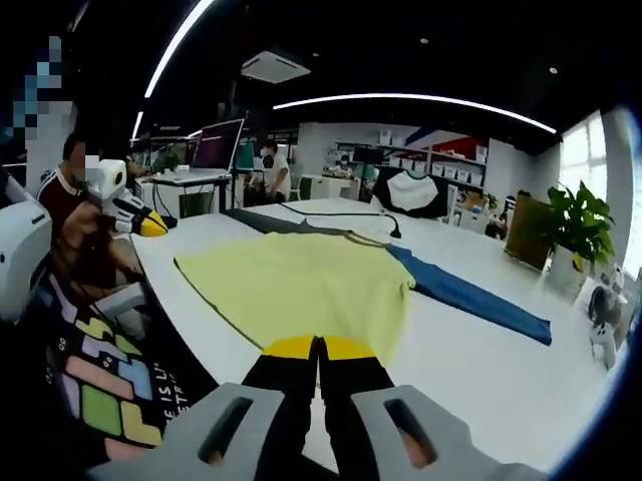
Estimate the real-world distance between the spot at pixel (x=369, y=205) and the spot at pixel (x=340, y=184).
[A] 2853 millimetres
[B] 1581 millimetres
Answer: A
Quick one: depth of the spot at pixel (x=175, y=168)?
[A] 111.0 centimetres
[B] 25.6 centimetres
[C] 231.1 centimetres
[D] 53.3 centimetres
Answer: C
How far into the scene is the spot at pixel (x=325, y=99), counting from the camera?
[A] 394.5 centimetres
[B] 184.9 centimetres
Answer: A
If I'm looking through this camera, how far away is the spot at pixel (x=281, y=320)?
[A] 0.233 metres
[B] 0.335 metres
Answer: A
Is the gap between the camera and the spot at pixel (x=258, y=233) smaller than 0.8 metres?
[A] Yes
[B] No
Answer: A
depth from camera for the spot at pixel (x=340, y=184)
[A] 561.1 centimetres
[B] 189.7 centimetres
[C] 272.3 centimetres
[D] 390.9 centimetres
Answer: D
